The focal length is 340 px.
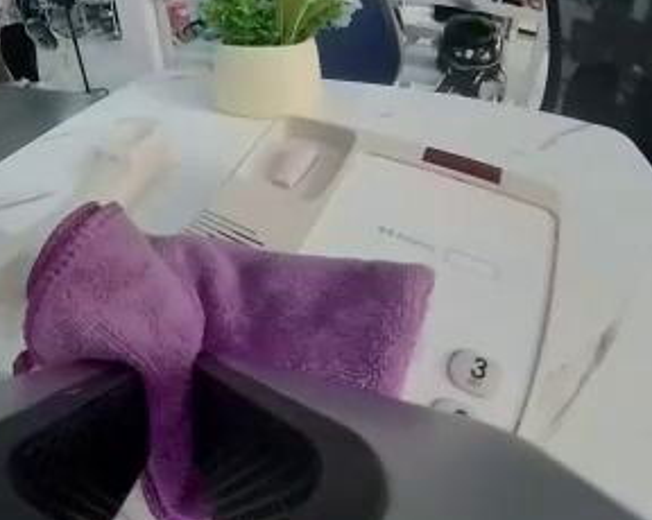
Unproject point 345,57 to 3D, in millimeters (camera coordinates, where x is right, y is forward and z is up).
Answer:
(93, 936, 577)

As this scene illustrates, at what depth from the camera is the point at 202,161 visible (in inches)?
11.04

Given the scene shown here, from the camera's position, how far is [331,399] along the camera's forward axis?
84 mm

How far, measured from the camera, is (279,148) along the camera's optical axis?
0.621ft

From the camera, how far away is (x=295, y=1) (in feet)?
0.87

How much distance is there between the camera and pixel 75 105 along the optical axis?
7.165ft

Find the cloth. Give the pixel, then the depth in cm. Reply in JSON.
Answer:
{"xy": [216, 301], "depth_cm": 10.8}

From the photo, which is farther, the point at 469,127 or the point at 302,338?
the point at 469,127

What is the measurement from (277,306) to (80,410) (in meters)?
0.07

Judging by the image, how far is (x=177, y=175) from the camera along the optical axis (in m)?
0.26

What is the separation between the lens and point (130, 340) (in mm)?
86

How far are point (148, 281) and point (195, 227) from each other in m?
0.07

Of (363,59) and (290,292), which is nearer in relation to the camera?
(290,292)

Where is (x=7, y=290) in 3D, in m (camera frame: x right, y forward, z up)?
(-0.165, 0.133, -0.026)

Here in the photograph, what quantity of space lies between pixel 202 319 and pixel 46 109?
129.24 inches

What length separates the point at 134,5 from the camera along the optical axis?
4.459 ft

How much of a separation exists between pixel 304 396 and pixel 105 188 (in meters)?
0.21

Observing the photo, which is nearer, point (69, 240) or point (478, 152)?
point (69, 240)

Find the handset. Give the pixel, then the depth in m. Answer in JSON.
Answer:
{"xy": [109, 166], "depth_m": 0.212}
